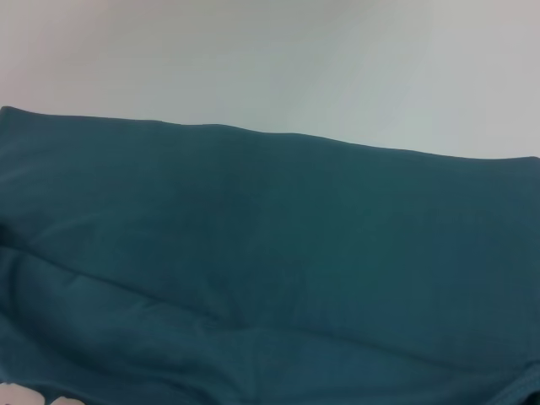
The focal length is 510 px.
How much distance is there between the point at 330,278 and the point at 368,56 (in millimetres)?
274

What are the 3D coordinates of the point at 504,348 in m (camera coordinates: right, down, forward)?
(0.137, 0.086, 0.308)

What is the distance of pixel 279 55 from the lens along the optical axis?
1.801ft

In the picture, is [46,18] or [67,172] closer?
[67,172]

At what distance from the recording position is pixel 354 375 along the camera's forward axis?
30.7 cm

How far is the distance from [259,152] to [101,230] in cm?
14.7

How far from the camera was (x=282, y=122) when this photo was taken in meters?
0.474

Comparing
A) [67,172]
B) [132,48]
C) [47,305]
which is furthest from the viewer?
[132,48]

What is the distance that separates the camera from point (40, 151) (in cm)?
49.1

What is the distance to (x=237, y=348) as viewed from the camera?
32.7cm

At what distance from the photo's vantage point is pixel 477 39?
0.529 m

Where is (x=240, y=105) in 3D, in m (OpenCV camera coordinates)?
(-0.034, -0.095, 0.497)

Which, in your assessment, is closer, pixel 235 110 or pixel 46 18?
pixel 235 110

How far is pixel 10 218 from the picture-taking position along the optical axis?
43.7cm

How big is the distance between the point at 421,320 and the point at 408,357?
27 mm

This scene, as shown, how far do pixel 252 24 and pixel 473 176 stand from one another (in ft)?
1.068

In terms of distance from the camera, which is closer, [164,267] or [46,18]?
[164,267]

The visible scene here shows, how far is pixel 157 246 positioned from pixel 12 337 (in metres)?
0.114

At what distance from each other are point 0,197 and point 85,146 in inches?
3.35

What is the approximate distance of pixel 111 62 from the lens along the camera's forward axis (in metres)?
0.576

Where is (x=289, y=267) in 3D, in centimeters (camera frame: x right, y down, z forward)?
(1.0, 4.6, 36.6)

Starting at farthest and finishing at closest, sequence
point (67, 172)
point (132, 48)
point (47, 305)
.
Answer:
1. point (132, 48)
2. point (67, 172)
3. point (47, 305)

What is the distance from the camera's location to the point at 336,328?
1.080 ft
